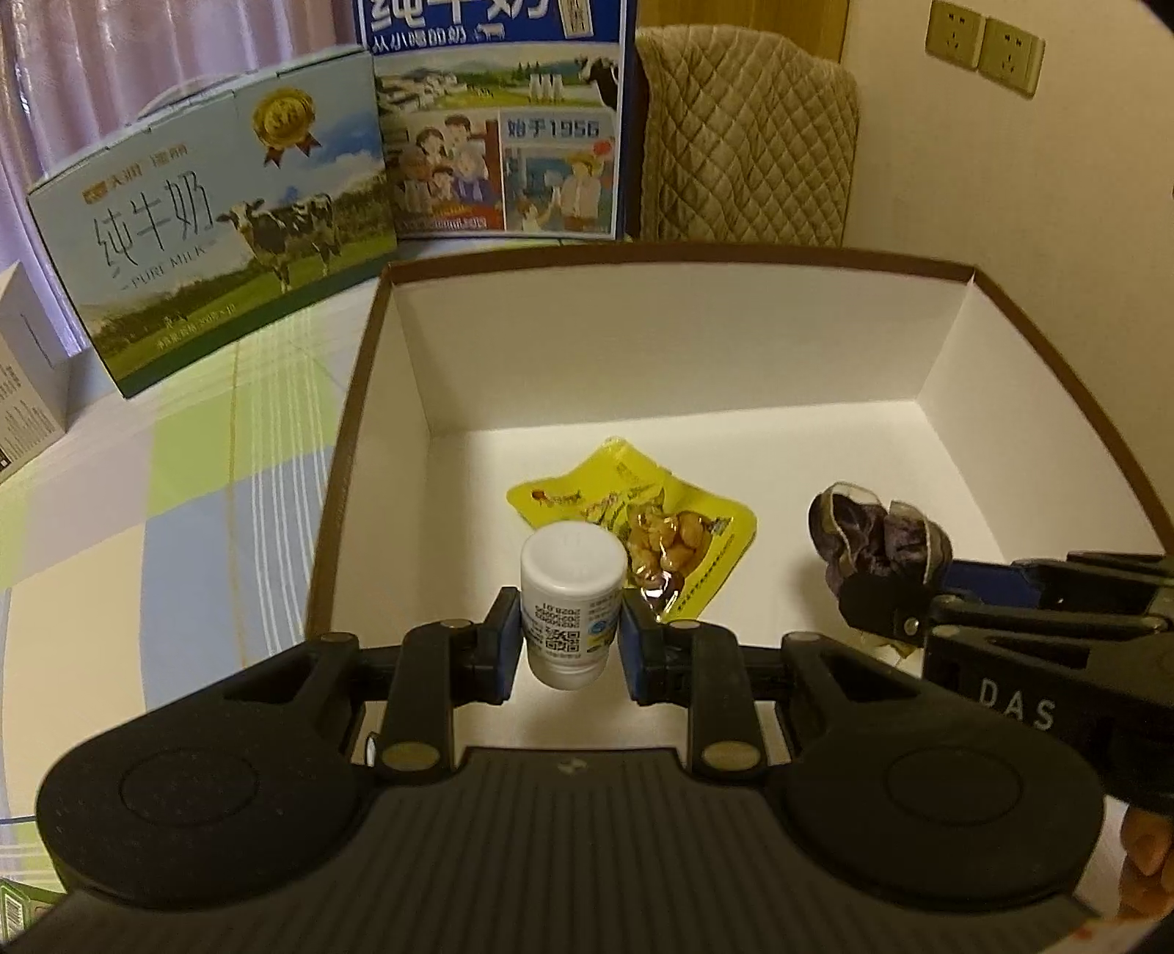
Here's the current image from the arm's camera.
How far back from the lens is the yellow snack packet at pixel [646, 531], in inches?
Estimated at 10.1 in.

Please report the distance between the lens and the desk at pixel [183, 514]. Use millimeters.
Somewhere near 276 mm.

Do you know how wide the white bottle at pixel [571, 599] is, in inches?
1.0 in wide.

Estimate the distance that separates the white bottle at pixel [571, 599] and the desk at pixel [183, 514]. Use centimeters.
Approximately 28.4 cm.

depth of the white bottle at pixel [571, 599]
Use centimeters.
12.4 cm or so.

